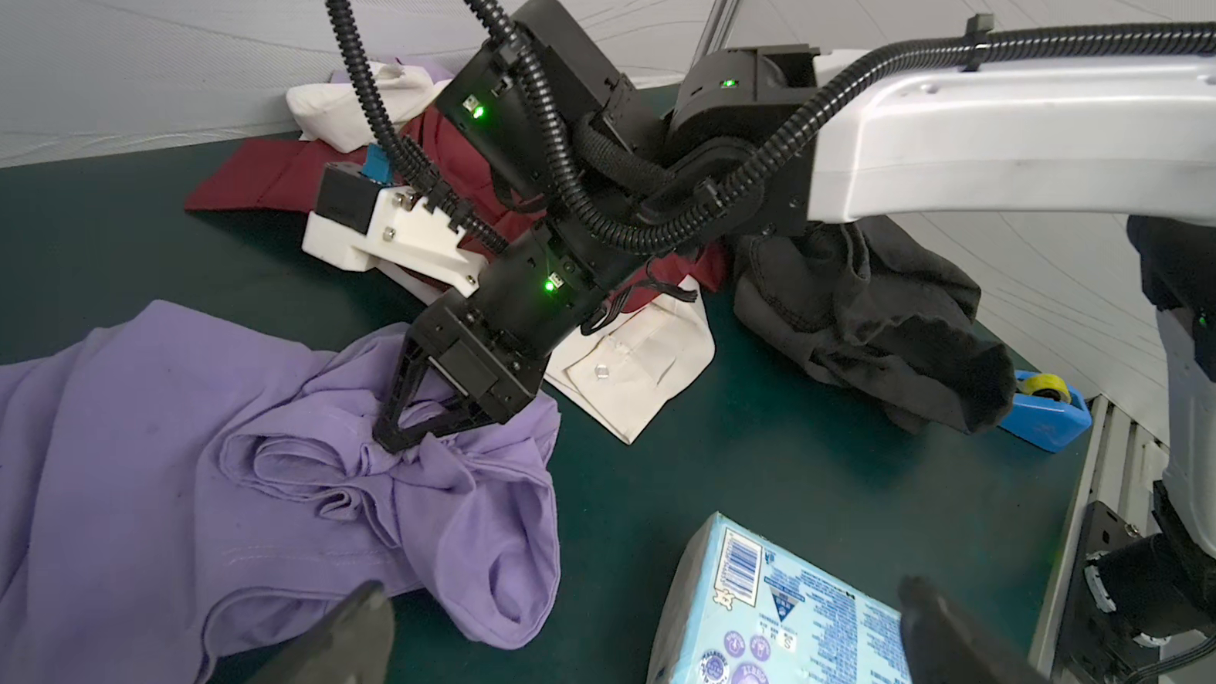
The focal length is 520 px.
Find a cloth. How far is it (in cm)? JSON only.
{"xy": [897, 291], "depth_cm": 50.5}
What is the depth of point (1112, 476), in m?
0.59
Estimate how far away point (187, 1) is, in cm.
36.9
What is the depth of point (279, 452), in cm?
25.8
